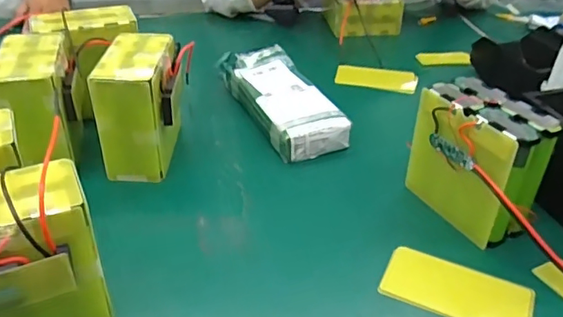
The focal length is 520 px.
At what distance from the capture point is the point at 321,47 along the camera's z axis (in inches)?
41.03

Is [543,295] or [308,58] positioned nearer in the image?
[543,295]

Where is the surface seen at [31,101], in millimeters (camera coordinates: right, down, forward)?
(-289, -66, 596)

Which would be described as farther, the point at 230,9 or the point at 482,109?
the point at 230,9

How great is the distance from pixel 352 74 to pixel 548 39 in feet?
1.120

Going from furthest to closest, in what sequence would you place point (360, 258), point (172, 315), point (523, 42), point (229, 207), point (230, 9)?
point (230, 9)
point (523, 42)
point (229, 207)
point (360, 258)
point (172, 315)

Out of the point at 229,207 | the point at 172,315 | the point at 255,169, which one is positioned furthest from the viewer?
the point at 255,169

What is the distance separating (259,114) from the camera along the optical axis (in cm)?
75.3

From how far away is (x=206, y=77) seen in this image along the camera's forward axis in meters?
0.925

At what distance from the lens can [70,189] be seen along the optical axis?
0.420 meters

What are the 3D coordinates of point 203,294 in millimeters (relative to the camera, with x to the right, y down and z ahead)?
(-77, 135, 512)

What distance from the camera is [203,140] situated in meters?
0.747

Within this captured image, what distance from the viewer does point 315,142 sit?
69.9cm

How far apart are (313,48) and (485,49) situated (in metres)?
0.328

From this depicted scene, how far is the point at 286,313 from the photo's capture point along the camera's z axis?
19.24 inches

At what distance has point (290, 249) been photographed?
1.833 ft

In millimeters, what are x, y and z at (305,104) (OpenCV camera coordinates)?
(35, -78, 744)

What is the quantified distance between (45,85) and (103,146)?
97 mm

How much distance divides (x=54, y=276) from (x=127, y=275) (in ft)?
0.418

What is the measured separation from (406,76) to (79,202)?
65.0 cm

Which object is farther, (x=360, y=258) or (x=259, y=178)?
(x=259, y=178)

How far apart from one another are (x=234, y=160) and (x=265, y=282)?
22.5cm

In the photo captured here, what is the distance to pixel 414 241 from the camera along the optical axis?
58.3 centimetres
